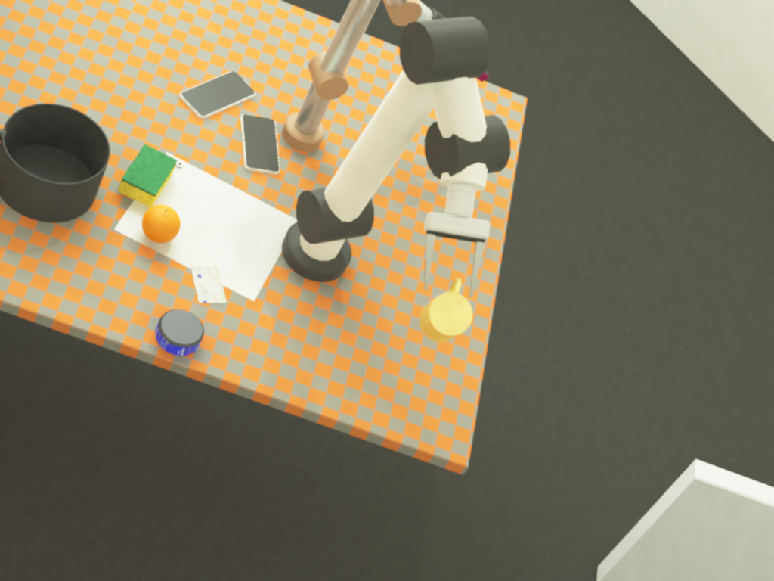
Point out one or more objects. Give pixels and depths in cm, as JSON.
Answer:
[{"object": "card", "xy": [208, 284], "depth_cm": 302.3}, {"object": "mug", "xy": [446, 315], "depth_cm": 271.6}]

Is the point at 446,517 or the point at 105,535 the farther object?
the point at 446,517

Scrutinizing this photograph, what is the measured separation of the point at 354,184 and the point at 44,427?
120.8cm

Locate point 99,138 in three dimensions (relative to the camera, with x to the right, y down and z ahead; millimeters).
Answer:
(-546, -289, 3028)

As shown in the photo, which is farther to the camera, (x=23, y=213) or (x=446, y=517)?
(x=446, y=517)

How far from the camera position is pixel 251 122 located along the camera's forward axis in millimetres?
3319

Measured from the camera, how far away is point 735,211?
16.706 feet

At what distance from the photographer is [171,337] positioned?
2.88 metres

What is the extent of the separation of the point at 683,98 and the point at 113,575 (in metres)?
2.73

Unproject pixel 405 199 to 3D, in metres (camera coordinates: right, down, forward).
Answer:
(0.039, -0.191, 3.349)

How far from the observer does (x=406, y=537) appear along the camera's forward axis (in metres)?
3.89

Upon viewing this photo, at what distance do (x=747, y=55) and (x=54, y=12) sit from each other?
2.77 m

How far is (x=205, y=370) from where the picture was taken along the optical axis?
114.20 inches

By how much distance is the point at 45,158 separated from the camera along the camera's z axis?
10.081 ft

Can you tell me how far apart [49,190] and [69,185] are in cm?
3.7

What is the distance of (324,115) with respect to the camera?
3421mm

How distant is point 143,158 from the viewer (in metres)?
3.11

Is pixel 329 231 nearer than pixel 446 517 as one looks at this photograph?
Yes
